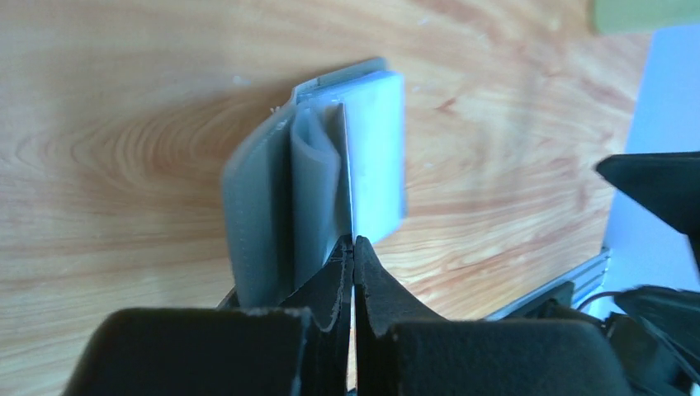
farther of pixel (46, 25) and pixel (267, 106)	pixel (267, 106)
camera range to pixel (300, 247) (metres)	0.122
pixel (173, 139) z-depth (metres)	0.144
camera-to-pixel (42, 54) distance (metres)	0.113
